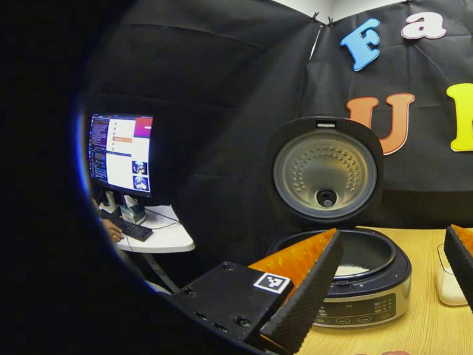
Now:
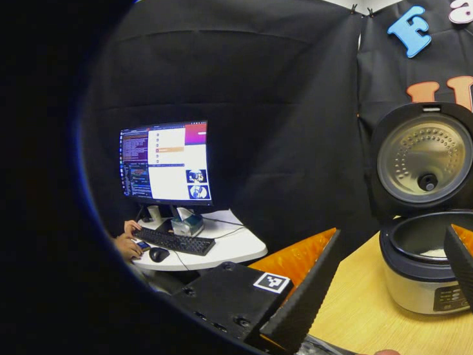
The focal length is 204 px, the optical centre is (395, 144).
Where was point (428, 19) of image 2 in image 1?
[382, 32]
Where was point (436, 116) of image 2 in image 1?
[332, 132]
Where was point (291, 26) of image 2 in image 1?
[250, 30]
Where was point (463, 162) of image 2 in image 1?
[365, 181]
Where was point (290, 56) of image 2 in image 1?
[242, 60]
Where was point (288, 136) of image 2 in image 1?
[228, 140]
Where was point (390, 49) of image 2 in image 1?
[339, 61]
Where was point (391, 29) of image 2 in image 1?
[344, 41]
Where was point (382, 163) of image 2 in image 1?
[278, 175]
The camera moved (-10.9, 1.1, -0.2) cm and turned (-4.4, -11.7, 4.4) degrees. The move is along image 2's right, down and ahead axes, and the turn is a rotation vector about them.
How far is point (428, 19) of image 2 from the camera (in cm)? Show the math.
Same point in image 1: (382, 32)
Lens distortion: too large to triangulate
Depth ~ 84.1 cm
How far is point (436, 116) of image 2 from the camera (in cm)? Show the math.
Same point in image 1: (332, 132)
Lens distortion: too large to triangulate
Depth ~ 33.9 cm
